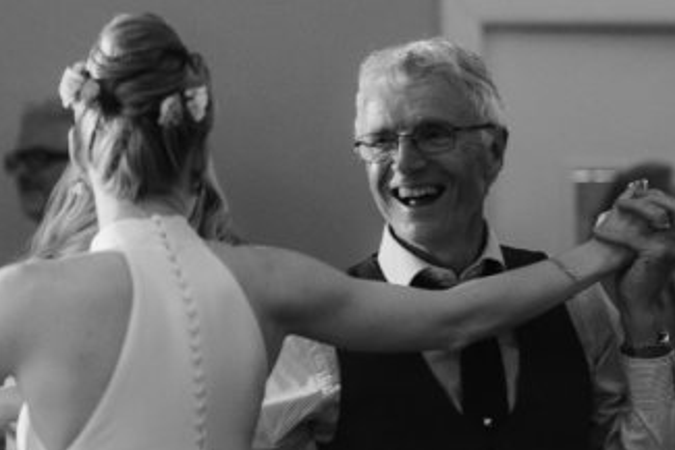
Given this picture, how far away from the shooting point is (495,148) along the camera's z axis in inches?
107

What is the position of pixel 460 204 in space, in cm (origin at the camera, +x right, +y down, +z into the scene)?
(18, -3, 264)

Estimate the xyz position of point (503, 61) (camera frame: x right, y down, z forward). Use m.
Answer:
(0.45, -0.44, 4.98)

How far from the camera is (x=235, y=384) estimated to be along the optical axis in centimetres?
201

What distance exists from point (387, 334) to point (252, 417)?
20cm

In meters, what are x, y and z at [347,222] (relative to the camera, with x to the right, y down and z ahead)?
(0.03, -0.01, 4.82)

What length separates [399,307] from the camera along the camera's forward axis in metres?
2.16

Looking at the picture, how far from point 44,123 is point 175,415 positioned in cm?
254

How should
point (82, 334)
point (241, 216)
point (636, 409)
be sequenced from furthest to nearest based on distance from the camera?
point (241, 216), point (636, 409), point (82, 334)

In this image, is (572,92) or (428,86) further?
(572,92)

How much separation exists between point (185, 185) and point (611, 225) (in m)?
0.63

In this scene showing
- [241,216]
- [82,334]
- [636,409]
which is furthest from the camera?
[241,216]

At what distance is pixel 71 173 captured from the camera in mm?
2610

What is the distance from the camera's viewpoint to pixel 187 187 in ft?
6.96

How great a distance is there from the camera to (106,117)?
2.05 m

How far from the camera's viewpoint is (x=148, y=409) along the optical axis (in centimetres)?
197

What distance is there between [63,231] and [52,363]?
0.84m

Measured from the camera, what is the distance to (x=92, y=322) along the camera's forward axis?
1957 mm

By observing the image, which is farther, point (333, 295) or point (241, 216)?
point (241, 216)

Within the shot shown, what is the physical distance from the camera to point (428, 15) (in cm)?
488

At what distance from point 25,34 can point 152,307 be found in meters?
2.95

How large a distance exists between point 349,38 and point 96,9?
0.67m
